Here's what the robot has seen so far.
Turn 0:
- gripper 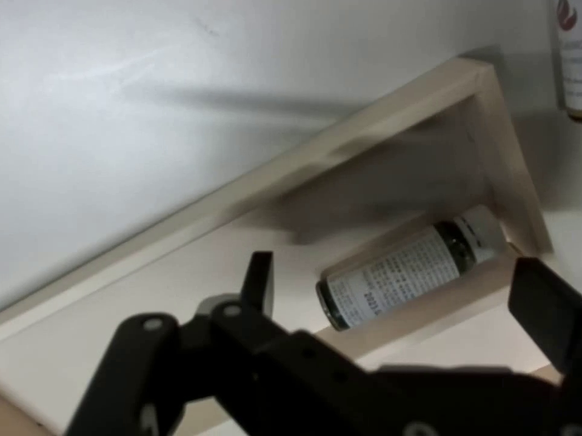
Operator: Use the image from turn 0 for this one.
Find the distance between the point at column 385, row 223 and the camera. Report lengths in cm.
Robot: 19.1 cm
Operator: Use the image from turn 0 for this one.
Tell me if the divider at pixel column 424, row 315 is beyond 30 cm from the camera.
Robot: no
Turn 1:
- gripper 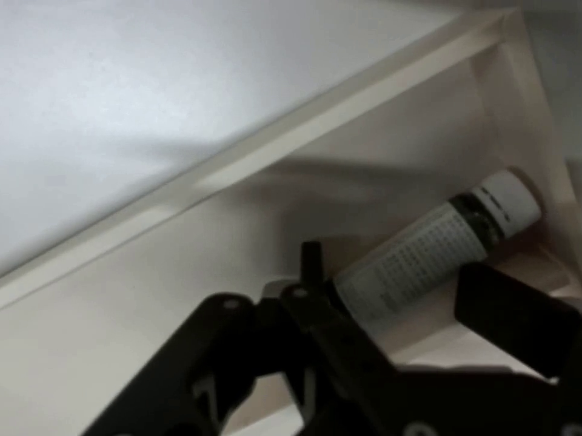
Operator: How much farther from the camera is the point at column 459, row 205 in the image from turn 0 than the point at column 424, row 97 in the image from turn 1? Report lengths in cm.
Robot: 4.3 cm
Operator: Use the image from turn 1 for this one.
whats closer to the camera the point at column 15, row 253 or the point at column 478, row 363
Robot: the point at column 15, row 253
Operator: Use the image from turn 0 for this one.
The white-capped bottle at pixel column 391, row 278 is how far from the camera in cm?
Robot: 17.9 cm
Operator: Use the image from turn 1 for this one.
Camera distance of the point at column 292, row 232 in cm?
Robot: 16.4 cm
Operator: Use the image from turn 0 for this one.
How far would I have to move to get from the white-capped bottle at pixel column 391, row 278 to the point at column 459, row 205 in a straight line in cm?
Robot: 4.4 cm
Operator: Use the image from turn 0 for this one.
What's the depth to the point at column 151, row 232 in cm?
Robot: 17.9 cm
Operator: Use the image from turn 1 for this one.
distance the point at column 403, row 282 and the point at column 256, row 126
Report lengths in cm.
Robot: 7.4 cm
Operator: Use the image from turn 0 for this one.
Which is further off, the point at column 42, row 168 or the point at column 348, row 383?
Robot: the point at column 42, row 168
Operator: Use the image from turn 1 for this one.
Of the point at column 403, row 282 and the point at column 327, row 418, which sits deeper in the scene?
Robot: the point at column 403, row 282
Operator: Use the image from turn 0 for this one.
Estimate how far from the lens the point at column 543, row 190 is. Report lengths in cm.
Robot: 19.0 cm
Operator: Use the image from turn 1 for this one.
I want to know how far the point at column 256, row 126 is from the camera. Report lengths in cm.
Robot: 15.0 cm
